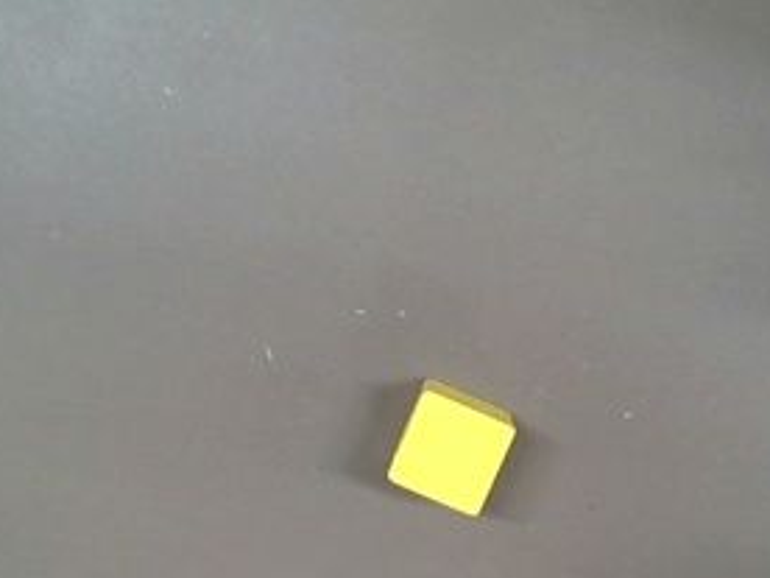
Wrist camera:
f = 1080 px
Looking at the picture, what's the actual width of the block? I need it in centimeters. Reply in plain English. Around 5.5 centimetres across.
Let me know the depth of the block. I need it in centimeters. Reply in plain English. That's 54.9 centimetres.
